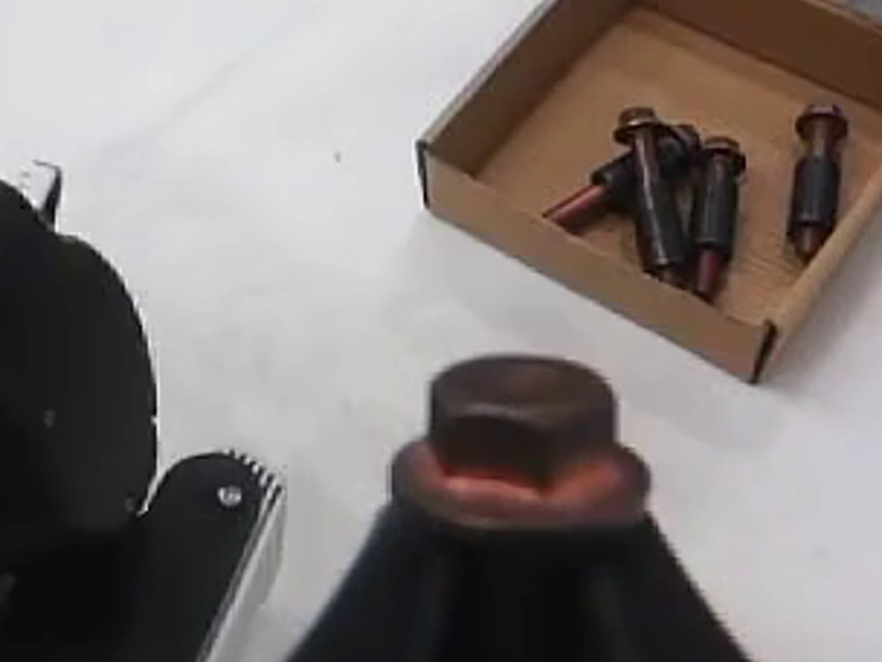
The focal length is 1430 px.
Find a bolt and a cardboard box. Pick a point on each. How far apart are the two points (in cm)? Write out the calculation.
Bolt: pixel (639, 132), depth ≈ 55.3 cm
Cardboard box: pixel (665, 24), depth ≈ 62.4 cm
Offset across the image ≈ 5.4 cm
Depth offset = 62.4 - 55.3 = 7.1 cm
Total distance = sqrt(offset across the image^2 + depth offset^2) = sqrt(5.4^2 + 7.1^2) = 8.9 cm
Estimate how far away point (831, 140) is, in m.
0.568
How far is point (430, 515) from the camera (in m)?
0.106
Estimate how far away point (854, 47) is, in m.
0.582
